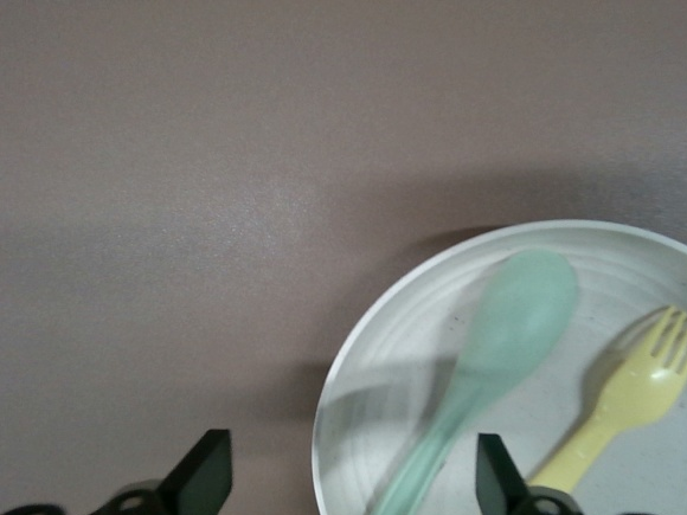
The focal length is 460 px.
If the green spoon at (527, 302) switched sides relative to the gripper, would it end up on the camera's left? Return JSON. -> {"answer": "yes"}
Pushing the green spoon at (527, 302) from its right side in the image, would it travel toward the middle or the edge of the photo? Return JSON. -> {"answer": "the middle"}
